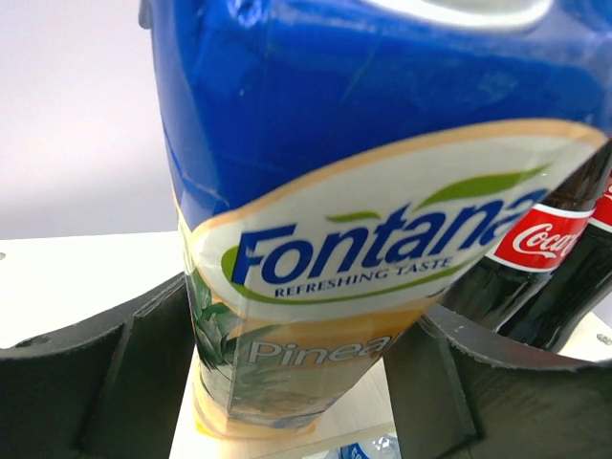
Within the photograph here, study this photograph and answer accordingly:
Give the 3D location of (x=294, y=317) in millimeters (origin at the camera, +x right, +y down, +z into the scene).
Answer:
(-2, 18, 77)

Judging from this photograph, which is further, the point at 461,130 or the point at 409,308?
the point at 409,308

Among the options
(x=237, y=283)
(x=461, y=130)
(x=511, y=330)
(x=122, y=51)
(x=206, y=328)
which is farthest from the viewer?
(x=122, y=51)

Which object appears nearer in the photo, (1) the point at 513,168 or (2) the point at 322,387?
(1) the point at 513,168

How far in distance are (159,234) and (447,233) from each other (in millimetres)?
311

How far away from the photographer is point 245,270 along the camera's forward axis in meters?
0.065

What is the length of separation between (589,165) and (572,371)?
15.7 centimetres

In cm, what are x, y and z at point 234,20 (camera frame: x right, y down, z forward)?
(-0.7, -2.2, 3.9)

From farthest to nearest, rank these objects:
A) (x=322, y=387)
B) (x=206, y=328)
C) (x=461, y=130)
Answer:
(x=322, y=387), (x=206, y=328), (x=461, y=130)

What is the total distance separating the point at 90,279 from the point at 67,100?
0.140 m

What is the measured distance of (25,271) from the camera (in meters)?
0.268

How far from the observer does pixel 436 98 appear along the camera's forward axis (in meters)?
0.044

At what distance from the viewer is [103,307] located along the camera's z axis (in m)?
0.255

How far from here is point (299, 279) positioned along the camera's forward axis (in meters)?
0.066

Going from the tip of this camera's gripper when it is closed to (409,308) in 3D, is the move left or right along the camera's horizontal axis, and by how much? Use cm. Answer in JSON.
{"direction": "right", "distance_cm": 2.9}

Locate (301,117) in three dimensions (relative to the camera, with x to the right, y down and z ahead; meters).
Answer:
(0.000, -0.014, 0.044)

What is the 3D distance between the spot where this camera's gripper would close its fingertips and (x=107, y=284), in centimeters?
18.6

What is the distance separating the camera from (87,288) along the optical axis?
0.266 m

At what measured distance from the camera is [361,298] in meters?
0.075

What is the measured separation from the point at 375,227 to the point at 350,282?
1.5cm

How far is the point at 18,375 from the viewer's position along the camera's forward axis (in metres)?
0.054

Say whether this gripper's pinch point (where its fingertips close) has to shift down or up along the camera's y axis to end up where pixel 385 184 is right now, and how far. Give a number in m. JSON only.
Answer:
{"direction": "up", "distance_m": 0.024}

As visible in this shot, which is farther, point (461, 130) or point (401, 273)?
point (401, 273)

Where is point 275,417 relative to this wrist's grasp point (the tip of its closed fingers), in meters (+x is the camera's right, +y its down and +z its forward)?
(-0.006, 0.060, 0.006)

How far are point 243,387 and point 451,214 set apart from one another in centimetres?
8.8

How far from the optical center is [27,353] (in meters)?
0.063

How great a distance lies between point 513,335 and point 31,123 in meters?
0.392
